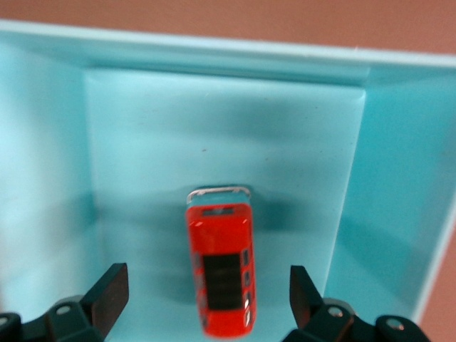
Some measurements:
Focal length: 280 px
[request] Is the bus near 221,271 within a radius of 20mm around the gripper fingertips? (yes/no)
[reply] no
